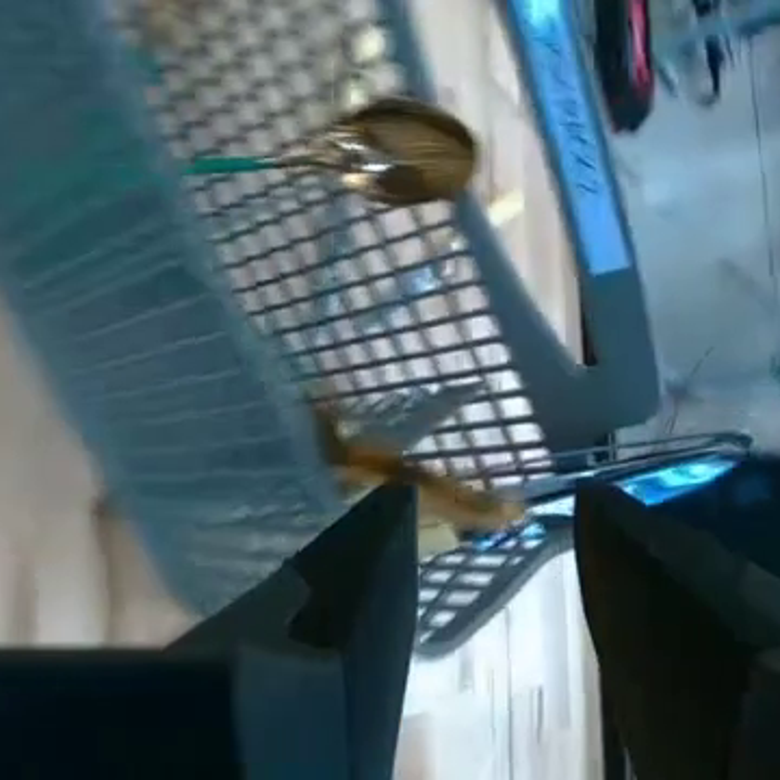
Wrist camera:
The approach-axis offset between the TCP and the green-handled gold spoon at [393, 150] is fifteen centimetres.
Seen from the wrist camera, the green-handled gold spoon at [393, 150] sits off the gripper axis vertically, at five centimetres up.
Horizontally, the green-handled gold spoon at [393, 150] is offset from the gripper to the left.
